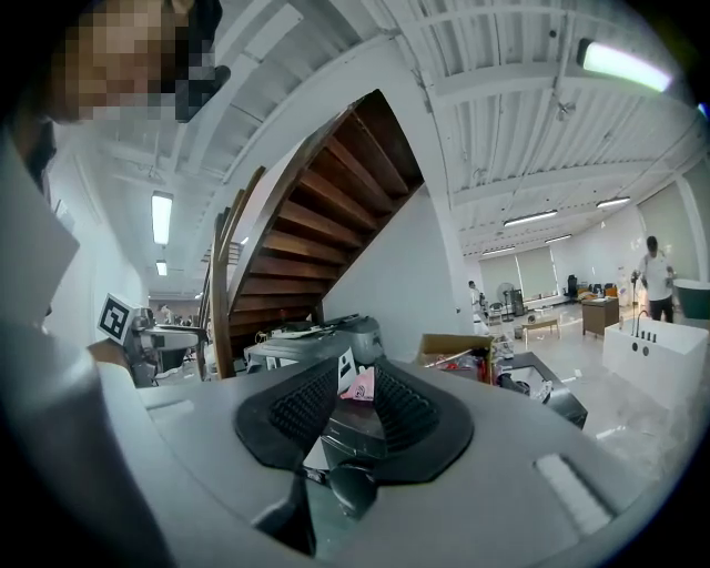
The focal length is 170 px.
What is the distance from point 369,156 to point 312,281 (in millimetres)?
1542

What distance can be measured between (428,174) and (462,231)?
275.0 cm

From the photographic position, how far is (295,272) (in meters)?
1.656

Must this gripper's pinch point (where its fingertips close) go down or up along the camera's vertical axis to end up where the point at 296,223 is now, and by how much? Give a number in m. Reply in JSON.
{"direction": "up", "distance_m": 0.475}

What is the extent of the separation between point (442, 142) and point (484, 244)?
4.012m

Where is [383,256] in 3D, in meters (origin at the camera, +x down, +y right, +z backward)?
(-0.249, 0.324, -1.935)

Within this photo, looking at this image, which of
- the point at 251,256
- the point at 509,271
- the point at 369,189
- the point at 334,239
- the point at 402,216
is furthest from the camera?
the point at 509,271

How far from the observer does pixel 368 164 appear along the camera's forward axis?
1.255 m

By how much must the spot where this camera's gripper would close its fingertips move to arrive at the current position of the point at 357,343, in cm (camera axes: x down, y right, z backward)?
(54.1, 2.6, -135.4)

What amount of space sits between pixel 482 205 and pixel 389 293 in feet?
7.614

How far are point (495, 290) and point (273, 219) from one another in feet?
19.621

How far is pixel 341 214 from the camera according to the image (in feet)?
4.871

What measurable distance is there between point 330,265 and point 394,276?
814 millimetres

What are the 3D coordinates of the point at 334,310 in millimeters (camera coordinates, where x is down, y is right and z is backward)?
(443, -293, -2275)

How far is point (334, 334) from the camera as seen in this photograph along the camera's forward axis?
3.461 feet

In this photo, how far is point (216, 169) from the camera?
1120mm

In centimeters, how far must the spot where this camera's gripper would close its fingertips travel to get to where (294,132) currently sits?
128.0

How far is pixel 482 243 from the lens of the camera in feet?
12.535

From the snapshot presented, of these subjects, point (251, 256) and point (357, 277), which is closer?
point (251, 256)

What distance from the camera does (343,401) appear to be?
0.632 m

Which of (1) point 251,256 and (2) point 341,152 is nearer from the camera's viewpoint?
(2) point 341,152

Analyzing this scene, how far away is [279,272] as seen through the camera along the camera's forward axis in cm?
149.6

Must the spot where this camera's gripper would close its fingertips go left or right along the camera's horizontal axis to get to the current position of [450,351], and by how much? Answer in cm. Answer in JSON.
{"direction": "right", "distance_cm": 77.3}

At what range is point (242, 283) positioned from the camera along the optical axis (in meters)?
1.276

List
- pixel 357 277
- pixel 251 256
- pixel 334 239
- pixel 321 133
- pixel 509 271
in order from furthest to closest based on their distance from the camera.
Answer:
pixel 509 271, pixel 357 277, pixel 334 239, pixel 251 256, pixel 321 133

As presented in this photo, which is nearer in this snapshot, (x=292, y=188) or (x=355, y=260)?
(x=292, y=188)

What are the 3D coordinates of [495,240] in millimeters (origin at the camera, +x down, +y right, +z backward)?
(-992, 3660, -3590)
